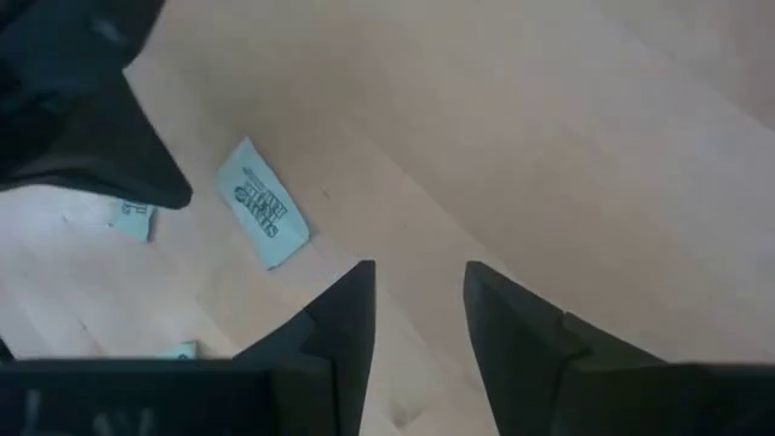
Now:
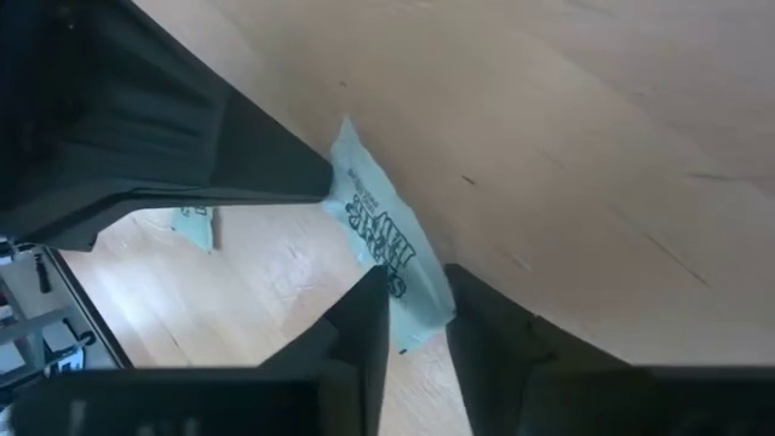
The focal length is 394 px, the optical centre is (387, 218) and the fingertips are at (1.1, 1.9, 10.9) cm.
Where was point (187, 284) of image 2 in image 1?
[111, 268]
